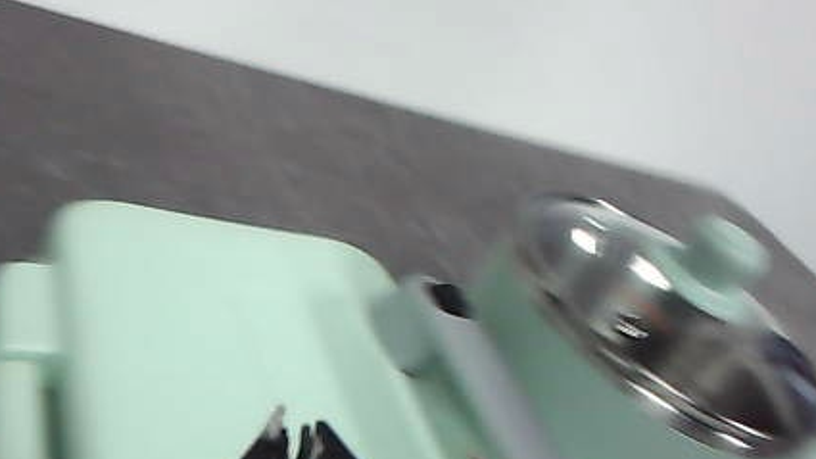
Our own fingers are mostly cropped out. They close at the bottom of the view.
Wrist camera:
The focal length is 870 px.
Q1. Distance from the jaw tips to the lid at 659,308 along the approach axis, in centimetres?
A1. Approximately 23.8 cm.

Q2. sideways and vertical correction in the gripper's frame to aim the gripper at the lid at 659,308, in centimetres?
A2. It's 15.5 cm right and 8.7 cm down.

